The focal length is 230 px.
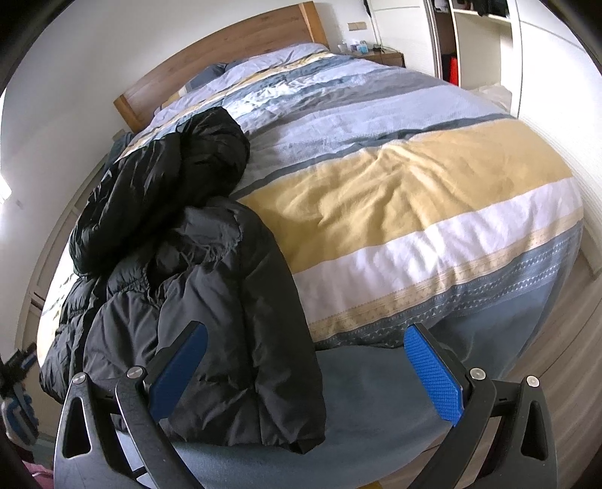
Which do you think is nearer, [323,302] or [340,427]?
[340,427]

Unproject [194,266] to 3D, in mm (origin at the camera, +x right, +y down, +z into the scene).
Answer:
(-114, 11, 218)

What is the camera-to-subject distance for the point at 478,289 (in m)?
0.196

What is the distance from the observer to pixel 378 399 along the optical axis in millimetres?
161

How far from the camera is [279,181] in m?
0.328

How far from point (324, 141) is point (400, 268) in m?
0.259

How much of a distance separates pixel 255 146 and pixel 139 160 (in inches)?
9.19

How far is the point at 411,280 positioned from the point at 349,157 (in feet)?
0.687

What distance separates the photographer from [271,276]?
0.191 m

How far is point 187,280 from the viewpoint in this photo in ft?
0.669

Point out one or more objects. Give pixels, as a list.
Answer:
- nightstand (384, 56)
- wooden headboard (226, 49)
- open wardrobe (478, 41)

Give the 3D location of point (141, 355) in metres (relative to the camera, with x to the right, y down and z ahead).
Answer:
(-0.165, 0.100, 0.173)

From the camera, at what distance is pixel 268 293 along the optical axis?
6.95 inches

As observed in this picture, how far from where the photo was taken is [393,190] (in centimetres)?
26.4

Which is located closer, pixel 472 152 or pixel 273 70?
pixel 472 152

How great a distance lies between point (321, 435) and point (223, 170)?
1.177 ft

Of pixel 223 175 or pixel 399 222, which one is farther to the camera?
pixel 223 175

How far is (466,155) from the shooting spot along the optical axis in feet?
0.827
